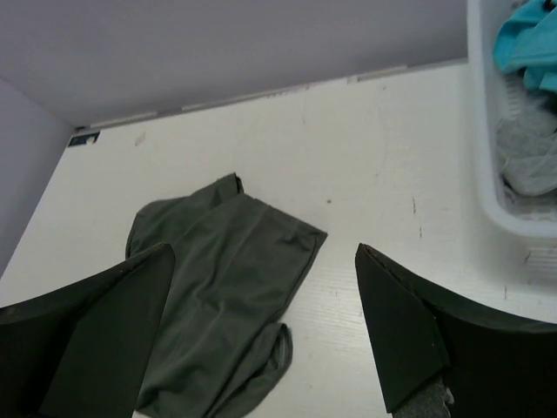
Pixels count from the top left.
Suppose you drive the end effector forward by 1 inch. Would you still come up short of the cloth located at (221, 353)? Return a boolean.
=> True
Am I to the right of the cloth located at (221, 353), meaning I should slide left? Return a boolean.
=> True
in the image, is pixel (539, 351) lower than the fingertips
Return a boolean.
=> True
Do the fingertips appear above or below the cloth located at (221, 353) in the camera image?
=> Above
